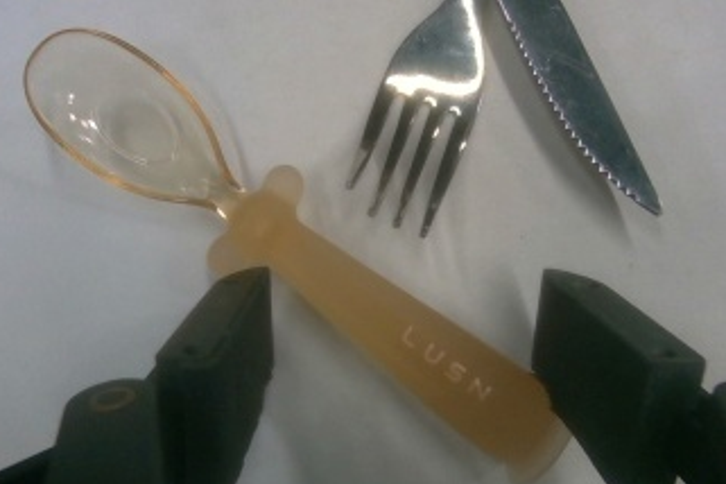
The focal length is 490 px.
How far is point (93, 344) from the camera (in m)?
0.107
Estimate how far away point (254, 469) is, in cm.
10.4
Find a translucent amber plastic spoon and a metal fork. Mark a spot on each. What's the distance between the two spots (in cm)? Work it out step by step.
Translucent amber plastic spoon: pixel (114, 107), depth ≈ 11.7 cm
Metal fork: pixel (437, 64), depth ≈ 12.2 cm
Gap in the image plane ≈ 7.9 cm
Depth gap = 12.2 − 11.7 = 0.5 cm
Straight-line distance = √(gap in the image plane² + depth gap²) = √(7.9² + 0.5²) = 7.9 cm
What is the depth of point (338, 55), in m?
0.123
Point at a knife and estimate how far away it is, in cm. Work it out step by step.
Location: (548, 41)
Edges: (559, 115), (606, 91)
Apparent size = √((606 − 559)² + (115 − 91)²) = 53 px
Physical size ≈ 1.3 cm
Depth = focal length × physical size / apparent size = 490 × 1.3 / 53 = 12.0 cm
